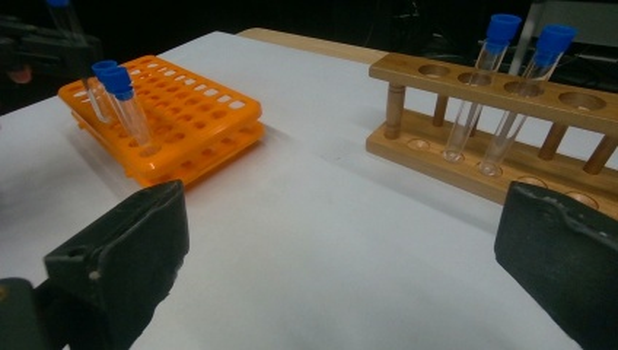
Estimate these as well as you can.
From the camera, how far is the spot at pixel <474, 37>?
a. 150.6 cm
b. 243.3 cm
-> a
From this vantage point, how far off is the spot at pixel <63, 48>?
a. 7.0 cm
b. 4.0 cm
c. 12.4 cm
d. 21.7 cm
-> d
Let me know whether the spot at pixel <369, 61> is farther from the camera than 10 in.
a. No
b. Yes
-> b
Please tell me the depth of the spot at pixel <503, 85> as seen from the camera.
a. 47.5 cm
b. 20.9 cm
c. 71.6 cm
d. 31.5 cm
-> b
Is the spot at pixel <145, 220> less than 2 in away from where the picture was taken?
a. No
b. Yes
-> a
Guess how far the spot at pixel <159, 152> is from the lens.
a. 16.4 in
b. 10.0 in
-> b
